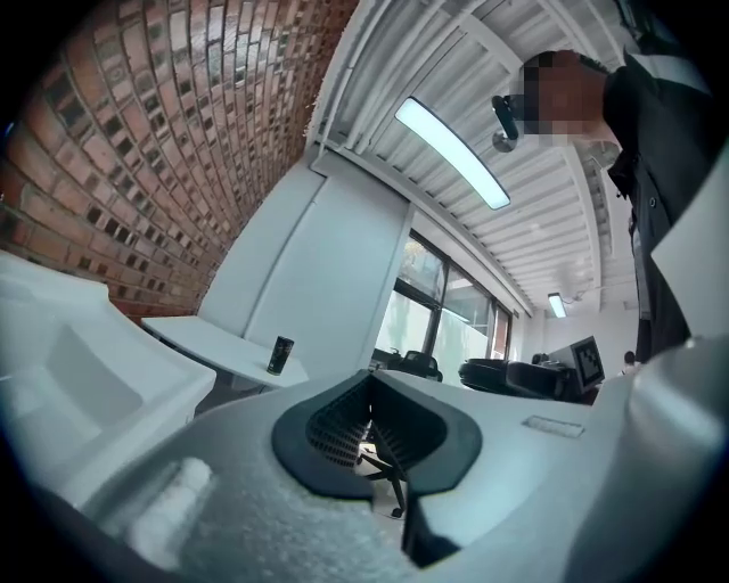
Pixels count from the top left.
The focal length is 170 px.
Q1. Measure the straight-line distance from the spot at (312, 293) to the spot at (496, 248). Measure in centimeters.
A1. Estimated: 275.6 cm.

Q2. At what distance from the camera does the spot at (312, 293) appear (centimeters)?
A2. It's roughly 131.2 cm from the lens.

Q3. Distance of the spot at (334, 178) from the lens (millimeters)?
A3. Maybe 1538 mm.

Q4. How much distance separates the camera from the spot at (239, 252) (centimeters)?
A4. It's about 111.1 cm away.

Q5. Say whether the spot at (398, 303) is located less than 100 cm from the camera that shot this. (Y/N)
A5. N.

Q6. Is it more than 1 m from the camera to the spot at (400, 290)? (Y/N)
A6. Y.

